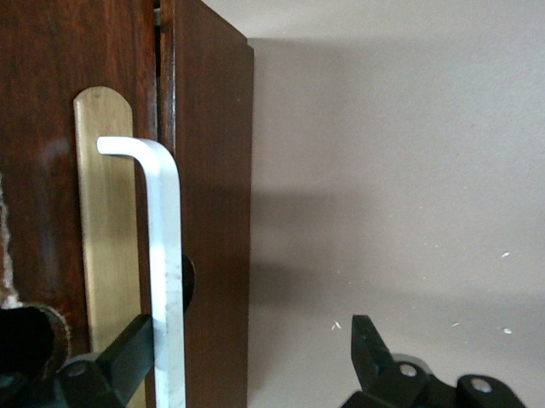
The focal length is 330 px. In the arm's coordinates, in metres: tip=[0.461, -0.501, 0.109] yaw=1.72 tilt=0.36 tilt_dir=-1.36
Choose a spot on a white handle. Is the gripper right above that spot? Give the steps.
White handle: at (154, 157)
Going straight down, the gripper lands at: (313, 266)
Offset right in the picture: about -0.025 m
Offset up in the picture: about 0.086 m
Picture right, in the arm's axes = (cos(yaw), sin(yaw)) = (cos(1.72), sin(1.72)) = (-0.149, 0.989)
Picture up, in the arm's axes = (-sin(yaw), cos(yaw)) = (-0.989, -0.149)
Move = offset right * picture right + offset up * picture up = -0.025 * (-0.149, 0.989) + 0.086 * (-0.989, -0.149) = (-0.081, -0.038) m
New position = tip + move = (0.461, -0.501) + (-0.081, -0.038) = (0.380, -0.539) m
Length of the move = sqrt((-0.081)^2 + (-0.038)^2) = 0.089 m
Lined up (within 0.02 m)? 0.089 >= 0.02, so no
